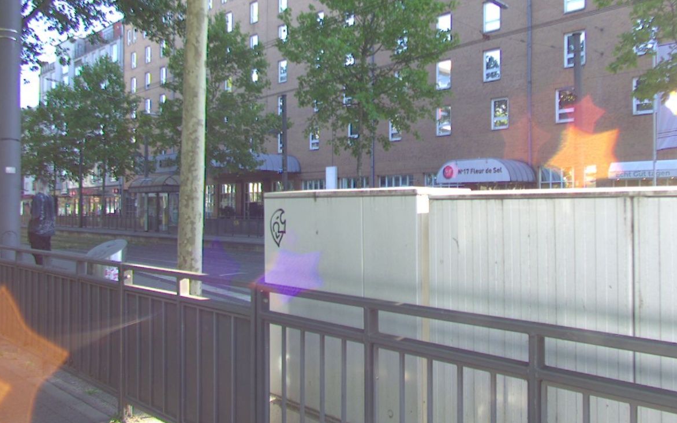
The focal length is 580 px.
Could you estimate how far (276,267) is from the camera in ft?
54.0

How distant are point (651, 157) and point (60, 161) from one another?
1732 inches

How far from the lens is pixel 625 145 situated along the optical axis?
26832 mm

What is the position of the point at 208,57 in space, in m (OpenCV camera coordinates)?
(-0.99, -1.14, 4.41)

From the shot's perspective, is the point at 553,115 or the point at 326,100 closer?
the point at 326,100

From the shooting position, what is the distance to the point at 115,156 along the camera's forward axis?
37.0m

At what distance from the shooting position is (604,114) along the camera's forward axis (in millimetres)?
27513

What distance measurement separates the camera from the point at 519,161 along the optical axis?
30.8 m

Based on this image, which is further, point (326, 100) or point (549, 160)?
point (549, 160)

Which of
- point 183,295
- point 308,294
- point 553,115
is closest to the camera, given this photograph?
point 183,295

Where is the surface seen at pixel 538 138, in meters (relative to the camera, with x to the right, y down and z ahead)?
(10.66, -3.76, 30.08)

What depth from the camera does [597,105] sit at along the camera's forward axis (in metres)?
27.8

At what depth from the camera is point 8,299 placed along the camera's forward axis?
5.52 meters

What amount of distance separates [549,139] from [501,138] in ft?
9.37

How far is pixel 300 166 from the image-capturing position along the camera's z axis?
44.1 meters

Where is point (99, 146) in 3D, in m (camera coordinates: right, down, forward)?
(-16.13, -4.28, 39.74)

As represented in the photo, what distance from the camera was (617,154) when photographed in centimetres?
2713

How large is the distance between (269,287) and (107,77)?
3405 centimetres

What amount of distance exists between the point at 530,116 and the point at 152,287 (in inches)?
985

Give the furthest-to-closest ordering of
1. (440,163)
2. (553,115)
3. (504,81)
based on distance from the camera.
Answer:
(440,163)
(504,81)
(553,115)

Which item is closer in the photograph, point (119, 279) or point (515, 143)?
point (119, 279)

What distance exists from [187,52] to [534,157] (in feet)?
93.5

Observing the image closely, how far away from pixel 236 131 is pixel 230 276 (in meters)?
17.7
